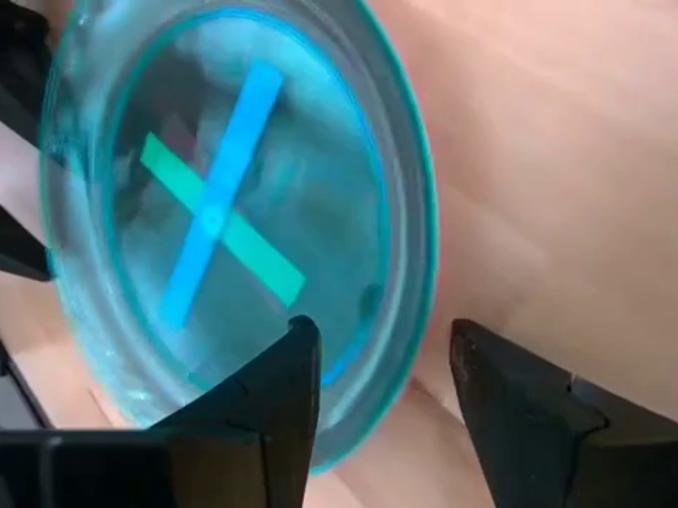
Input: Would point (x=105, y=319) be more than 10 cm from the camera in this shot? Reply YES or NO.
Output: YES
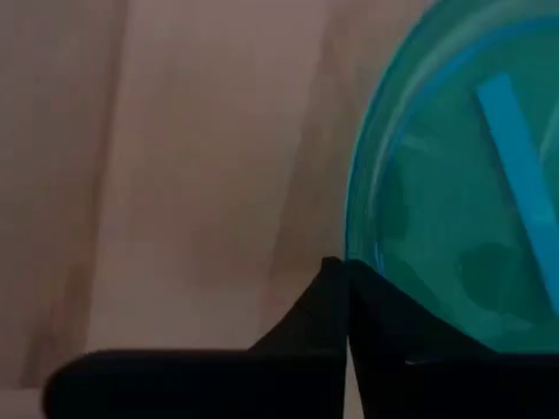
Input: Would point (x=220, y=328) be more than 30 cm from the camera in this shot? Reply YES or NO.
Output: NO
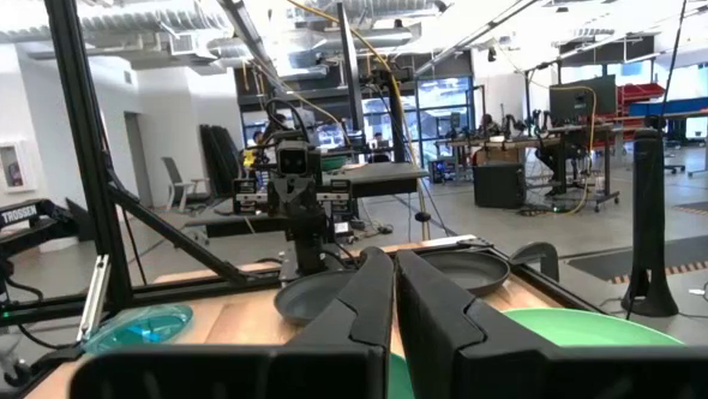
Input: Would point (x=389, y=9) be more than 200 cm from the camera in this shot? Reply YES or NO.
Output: YES
